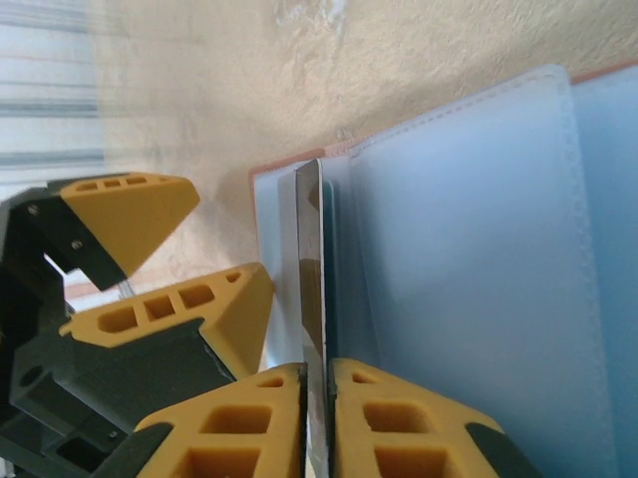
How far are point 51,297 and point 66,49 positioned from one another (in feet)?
1.759

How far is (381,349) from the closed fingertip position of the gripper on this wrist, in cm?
2.2

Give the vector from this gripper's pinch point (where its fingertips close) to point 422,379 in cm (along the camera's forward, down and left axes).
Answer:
(0.1, 0.1, -2.5)

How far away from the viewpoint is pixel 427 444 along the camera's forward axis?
0.058 meters

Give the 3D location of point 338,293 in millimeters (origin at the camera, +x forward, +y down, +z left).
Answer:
(120, 17, -7)

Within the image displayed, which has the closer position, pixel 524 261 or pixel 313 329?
pixel 524 261

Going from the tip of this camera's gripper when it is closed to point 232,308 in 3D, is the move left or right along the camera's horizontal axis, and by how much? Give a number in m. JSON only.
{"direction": "left", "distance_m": 0.027}

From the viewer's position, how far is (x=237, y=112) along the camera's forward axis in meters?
0.175

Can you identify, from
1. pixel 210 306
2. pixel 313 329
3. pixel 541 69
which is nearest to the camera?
pixel 541 69

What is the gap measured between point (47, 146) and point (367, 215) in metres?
0.639

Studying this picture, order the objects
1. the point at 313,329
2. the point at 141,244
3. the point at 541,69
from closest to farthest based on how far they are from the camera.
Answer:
the point at 541,69, the point at 313,329, the point at 141,244

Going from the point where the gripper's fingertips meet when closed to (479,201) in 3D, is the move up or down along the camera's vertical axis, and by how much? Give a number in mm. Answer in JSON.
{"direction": "up", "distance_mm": 41}

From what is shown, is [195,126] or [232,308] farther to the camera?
[195,126]

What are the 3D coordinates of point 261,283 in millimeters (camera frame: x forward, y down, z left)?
(141, 17, 20)

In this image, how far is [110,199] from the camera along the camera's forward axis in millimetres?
197

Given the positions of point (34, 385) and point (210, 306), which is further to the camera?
point (210, 306)

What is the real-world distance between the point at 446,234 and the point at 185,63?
197mm

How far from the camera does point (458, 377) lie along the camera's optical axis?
85mm

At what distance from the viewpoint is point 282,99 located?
142 millimetres

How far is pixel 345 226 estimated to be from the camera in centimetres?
11.4

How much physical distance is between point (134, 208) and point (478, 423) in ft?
0.633

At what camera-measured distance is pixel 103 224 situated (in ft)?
0.659

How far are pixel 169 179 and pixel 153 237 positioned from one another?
34mm

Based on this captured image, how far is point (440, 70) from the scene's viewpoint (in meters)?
0.087

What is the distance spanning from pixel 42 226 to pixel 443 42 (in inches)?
7.59

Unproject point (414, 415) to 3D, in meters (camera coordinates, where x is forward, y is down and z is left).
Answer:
(0.071, 0.033, -0.018)

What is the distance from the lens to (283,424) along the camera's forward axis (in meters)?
0.064
